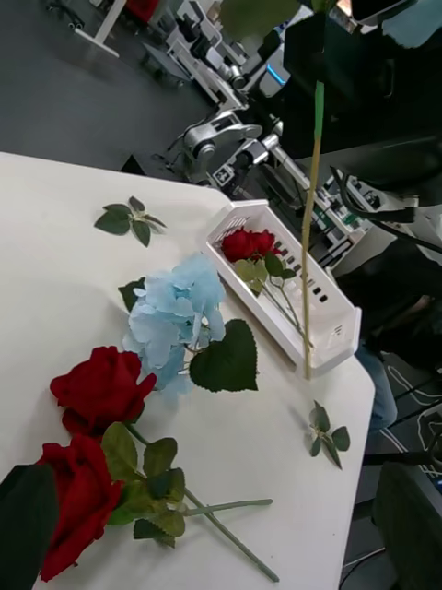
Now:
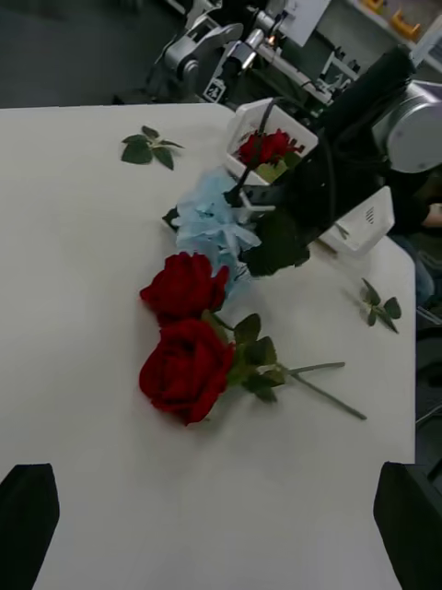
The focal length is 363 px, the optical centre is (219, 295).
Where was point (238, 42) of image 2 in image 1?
[255, 141]
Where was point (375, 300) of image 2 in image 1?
[324, 426]
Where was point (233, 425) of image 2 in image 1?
[108, 575]
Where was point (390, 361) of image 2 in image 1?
[325, 504]
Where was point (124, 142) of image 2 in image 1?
[105, 208]
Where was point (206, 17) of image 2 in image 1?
[232, 113]
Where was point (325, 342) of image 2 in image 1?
[256, 471]
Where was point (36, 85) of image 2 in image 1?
[61, 127]
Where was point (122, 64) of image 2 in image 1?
[148, 129]
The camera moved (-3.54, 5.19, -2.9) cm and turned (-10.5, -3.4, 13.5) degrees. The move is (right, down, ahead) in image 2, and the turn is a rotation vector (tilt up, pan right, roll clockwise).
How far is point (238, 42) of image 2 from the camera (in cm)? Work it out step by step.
Match in image 1: (255, 141)
Lens distortion: small
With the camera's turn undone = (255, 141) rotated by (10.5, 3.4, -13.5) degrees = (232, 47)
Shift in x = 232 − 238 = -6 px, too small to triangulate
Depth by eye ≈ 186.3 cm
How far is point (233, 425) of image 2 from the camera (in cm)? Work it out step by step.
Match in image 1: (108, 575)
Lens distortion: too large to triangulate
Depth by eye ≈ 35.1 cm
